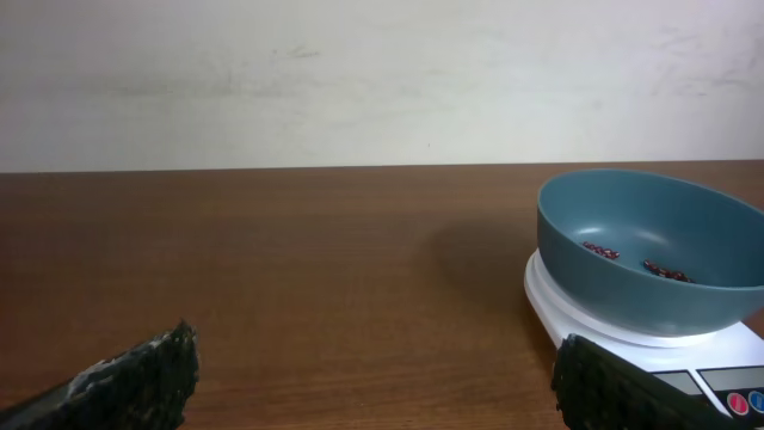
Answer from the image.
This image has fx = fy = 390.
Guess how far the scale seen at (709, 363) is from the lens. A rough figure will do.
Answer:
27 cm
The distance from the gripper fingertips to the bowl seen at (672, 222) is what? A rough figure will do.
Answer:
37 cm
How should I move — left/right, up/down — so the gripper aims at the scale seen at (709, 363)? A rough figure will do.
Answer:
23 cm to the right; 14 cm down
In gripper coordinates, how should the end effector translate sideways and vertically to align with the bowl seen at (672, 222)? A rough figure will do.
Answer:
26 cm to the right; 9 cm down
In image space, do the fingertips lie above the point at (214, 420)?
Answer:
yes
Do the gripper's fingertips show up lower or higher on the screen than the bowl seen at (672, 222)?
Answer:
lower
